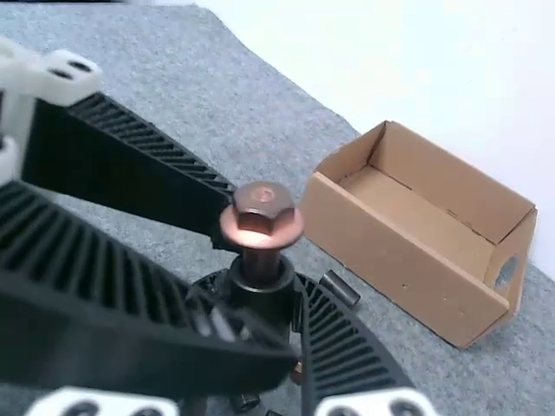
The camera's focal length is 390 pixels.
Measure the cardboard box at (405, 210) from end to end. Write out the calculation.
Physical size ~ 19.9 cm
Edges: (330, 155), (520, 294)
Apparent size = sqrt((520 - 330)**2 + (294 - 155)**2) = 235 px
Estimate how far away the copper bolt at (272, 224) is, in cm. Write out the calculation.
Physical size ~ 1.8 cm
Edges: (236, 244), (299, 211)
Apparent size = sqrt((299 - 236)**2 + (244 - 211)**2) = 71 px
Distance from the camera = focal length * physical size / apparent size = 390 * 1.8 / 71 = 9.9 cm
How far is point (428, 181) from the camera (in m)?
0.47
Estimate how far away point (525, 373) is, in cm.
33.6
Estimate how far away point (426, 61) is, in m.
0.48
